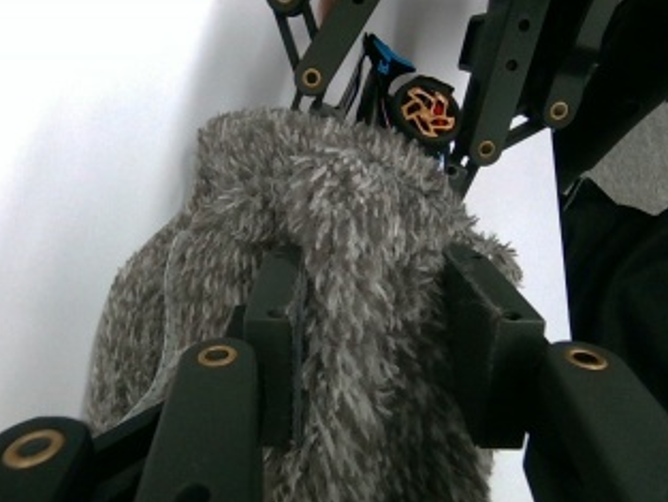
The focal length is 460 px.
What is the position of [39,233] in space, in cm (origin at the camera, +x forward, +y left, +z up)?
(16.1, 10.4, 0.6)

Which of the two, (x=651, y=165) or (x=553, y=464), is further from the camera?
(x=651, y=165)

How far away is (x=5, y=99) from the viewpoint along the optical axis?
174 mm

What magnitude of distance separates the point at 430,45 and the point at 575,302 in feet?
0.621

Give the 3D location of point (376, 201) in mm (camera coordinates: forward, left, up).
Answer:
(96, -9, 10)

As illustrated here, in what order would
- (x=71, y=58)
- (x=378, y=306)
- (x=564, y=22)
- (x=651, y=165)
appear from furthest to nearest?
1. (x=651, y=165)
2. (x=71, y=58)
3. (x=564, y=22)
4. (x=378, y=306)

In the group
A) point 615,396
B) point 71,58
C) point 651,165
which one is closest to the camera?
point 615,396

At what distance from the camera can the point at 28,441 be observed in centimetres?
5.4

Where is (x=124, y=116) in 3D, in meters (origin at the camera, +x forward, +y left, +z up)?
(0.183, 0.083, 0.054)

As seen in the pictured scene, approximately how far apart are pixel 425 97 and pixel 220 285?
83 millimetres

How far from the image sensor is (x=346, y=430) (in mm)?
82

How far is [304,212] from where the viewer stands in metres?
0.095

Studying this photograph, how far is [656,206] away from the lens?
3.680 ft

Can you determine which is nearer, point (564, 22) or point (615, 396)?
point (615, 396)

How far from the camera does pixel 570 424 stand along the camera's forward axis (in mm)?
60

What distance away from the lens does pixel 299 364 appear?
8.3cm

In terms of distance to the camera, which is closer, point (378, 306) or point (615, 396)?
point (615, 396)

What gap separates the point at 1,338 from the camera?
0.485 feet

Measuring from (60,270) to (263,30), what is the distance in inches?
5.35

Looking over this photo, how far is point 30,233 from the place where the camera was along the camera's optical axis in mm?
160

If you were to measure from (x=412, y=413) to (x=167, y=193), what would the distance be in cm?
13.1

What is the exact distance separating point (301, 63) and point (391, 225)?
0.197 ft

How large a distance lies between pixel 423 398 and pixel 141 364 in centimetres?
8.4
